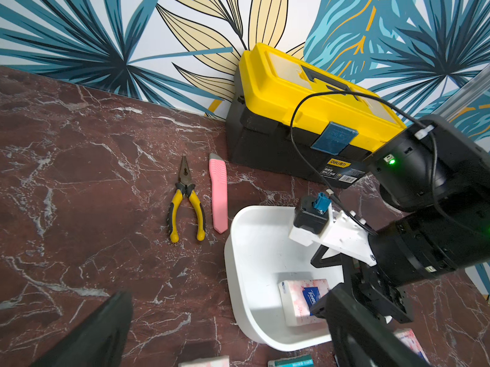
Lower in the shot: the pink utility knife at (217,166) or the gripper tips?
The gripper tips.
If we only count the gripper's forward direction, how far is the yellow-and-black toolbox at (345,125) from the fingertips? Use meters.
Approximately 0.312 m.
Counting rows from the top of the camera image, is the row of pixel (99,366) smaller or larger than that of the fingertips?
Larger.
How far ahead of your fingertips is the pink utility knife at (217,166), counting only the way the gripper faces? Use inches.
Approximately 12.1 in.
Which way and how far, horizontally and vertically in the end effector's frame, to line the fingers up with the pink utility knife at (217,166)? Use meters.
Left by 0.021 m, then down by 0.066 m.
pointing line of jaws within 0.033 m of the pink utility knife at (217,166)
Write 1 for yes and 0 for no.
0
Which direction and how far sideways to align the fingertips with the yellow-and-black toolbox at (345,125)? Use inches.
Right by 8.4 in.
